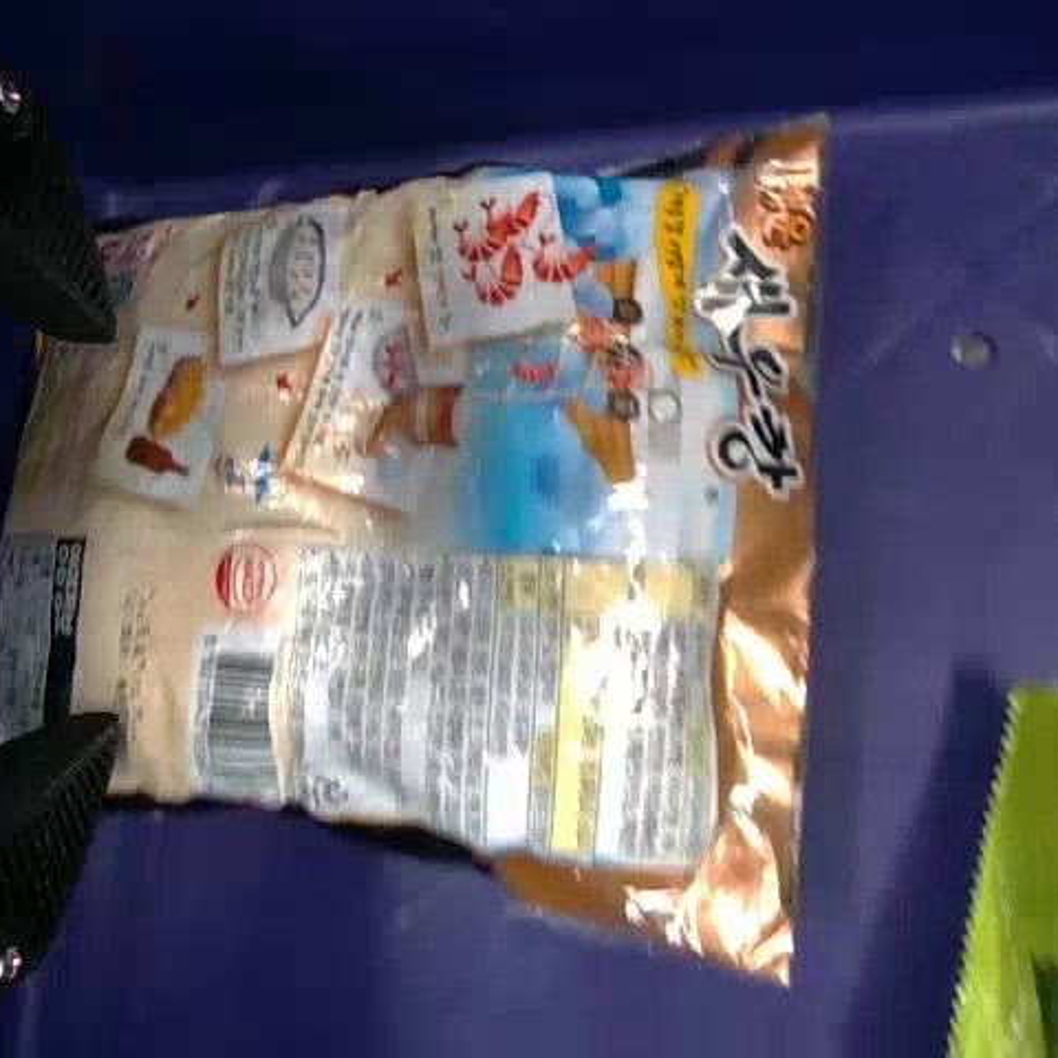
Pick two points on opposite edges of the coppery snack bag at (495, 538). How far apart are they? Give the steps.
True span ≈ 18.3 cm
Endpoints: (8, 514), (809, 554)
Span in the image = sqrt((809 - 8)^2 + (554 - 514)^2) = 802 px
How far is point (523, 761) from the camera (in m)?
0.169
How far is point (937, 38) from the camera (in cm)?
17.8
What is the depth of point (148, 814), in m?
0.237
